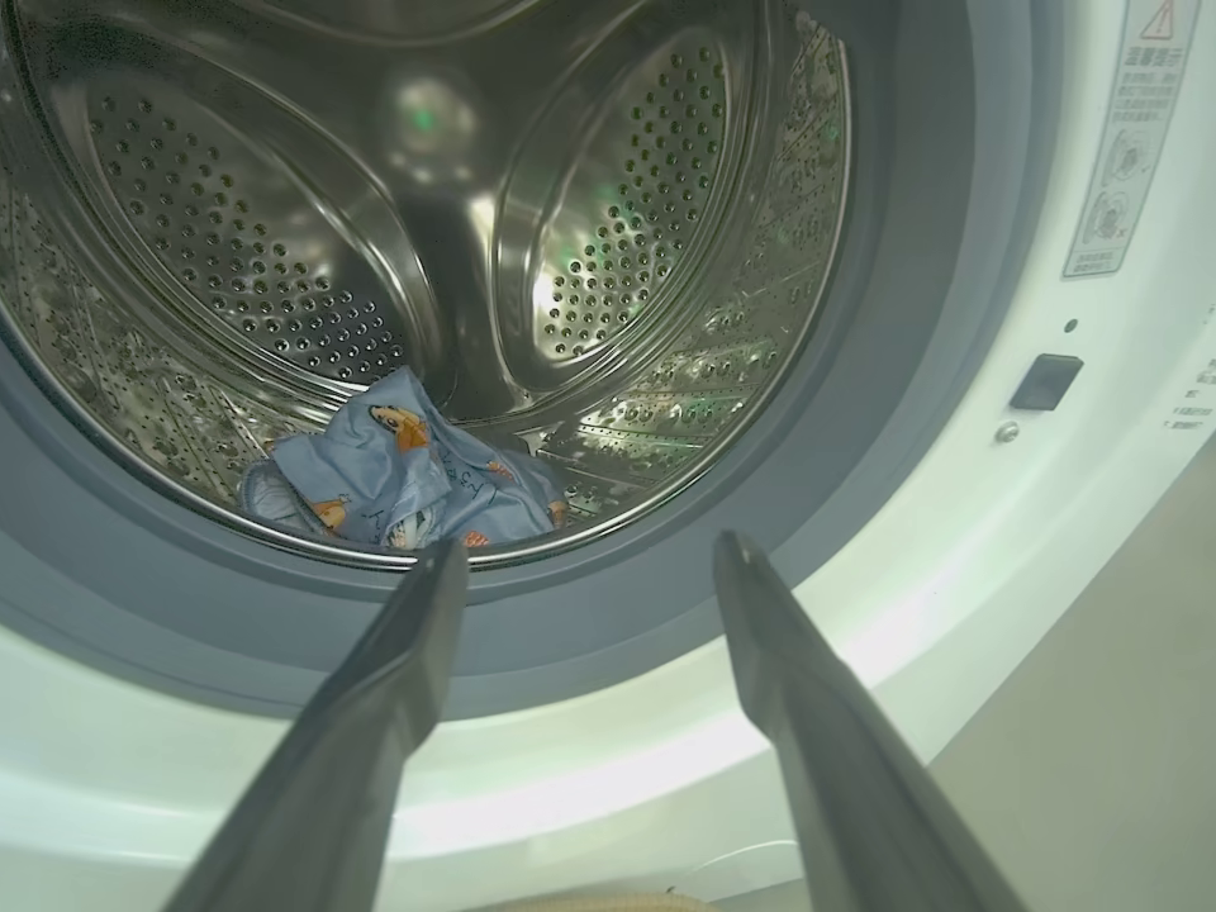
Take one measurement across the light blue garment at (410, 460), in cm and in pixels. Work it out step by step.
Actual size ≈ 16.7 cm
Endpoints: (277, 441), (554, 481)
Size in pixels = √((554 - 277)² + (481 - 441)²) = 280 px
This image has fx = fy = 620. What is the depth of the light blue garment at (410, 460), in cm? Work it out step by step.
Depth = focal length · actual size / size in pixels = 620 · 16.7 / 280 = 37.0 cm
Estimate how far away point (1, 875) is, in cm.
20.8
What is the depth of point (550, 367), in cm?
55.8
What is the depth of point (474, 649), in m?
0.27
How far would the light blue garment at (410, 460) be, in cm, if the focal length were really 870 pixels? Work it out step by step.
Depth = focal length · actual size / size in pixels = 870 · 16.7 / 280 = 51.9 cm
